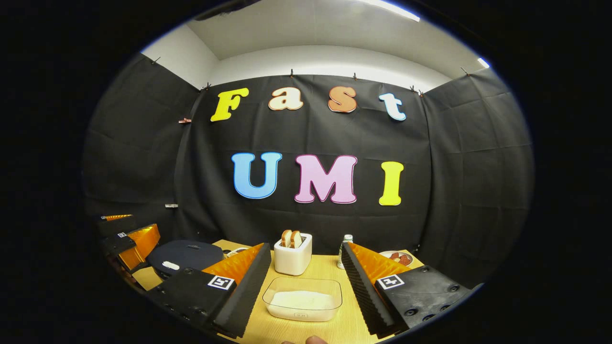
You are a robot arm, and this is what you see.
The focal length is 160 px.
| the toaster at (292, 258) z distance from camera | 51.0 cm |
| measured depth of the surface at (387, 190) | 86.2 cm |
| distant one of the surface at (305, 247), the surface at (278, 137) | The surface at (278, 137) |
| distance the toaster at (292, 258) to the surface at (199, 205) | 77.5 cm |
| distance the surface at (278, 137) to the surface at (242, 140) | 24.6 cm |
| the surface at (228, 92) depth (from camera) | 92.8 cm |
